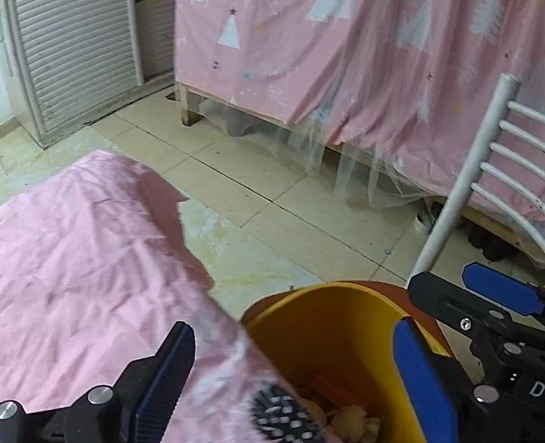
Operator: Figure out the depth difference between the spot at pixel (201, 75) and the closer spot at pixel (483, 219)
Robot: 0.44 m
Operator: How far does the spot at pixel (262, 235) lie from the point of view of this shot?
Robot: 1.27 m
Operator: What is the depth value of the spot at pixel (76, 28)?
Robot: 1.44 m
Operator: Can you tell how far the spot at pixel (513, 365) is from the camera?
Robot: 0.09 m
Operator: Distance from camera to the spot at pixel (30, 27): does it exceed 0.8 m? Reply YES or NO.
Robot: YES
Operator: Camera-to-spot at pixel (263, 101) range?
Robot: 1.38 m
